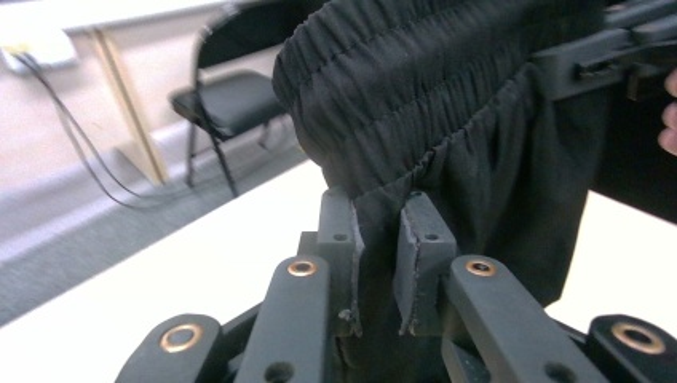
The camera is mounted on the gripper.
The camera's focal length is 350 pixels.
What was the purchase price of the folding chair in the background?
The photo cannot show that.

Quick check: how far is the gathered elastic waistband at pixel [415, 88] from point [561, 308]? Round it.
0.36 metres

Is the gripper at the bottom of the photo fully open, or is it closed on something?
The gripper is closed on the item between its jaws.

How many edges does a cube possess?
A cube possesses twelve edges.

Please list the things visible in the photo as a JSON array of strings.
["black gathered fabric", "robotic gripper", "second gripper-like device at the right", "part of a hand", "white tabletop", "black chair", "cables", "wall", "grey floor"]

